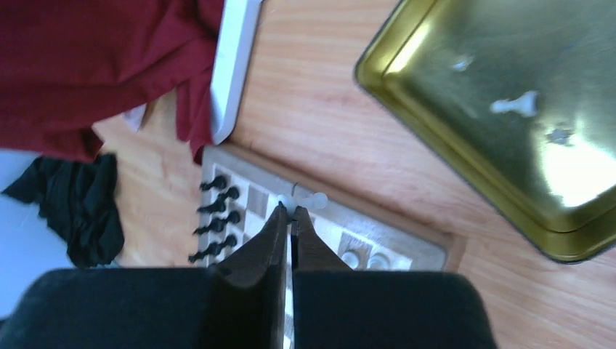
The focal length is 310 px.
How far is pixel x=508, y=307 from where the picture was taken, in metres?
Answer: 0.231
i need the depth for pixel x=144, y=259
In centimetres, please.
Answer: 60.3
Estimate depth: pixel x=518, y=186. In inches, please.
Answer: 8.3
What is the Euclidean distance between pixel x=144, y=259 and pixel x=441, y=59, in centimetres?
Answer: 61.1
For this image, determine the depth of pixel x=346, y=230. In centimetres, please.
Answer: 27.4
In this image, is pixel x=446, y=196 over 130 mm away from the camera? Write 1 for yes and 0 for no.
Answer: 1
